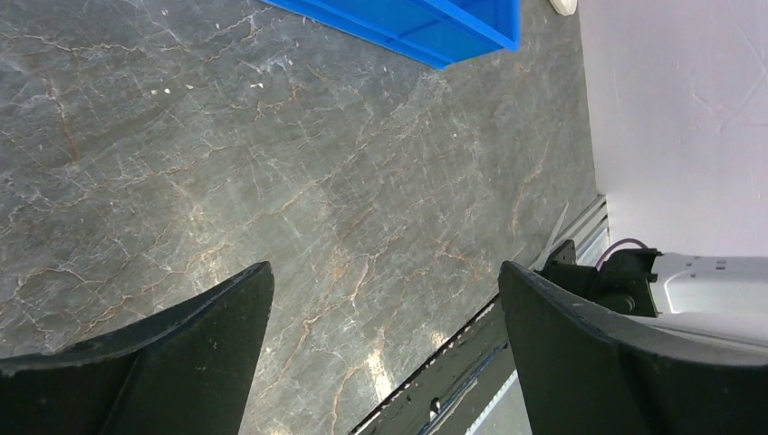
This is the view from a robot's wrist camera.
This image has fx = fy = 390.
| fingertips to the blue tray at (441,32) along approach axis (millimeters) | 242 |
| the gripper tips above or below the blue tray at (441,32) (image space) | below |
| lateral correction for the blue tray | right |
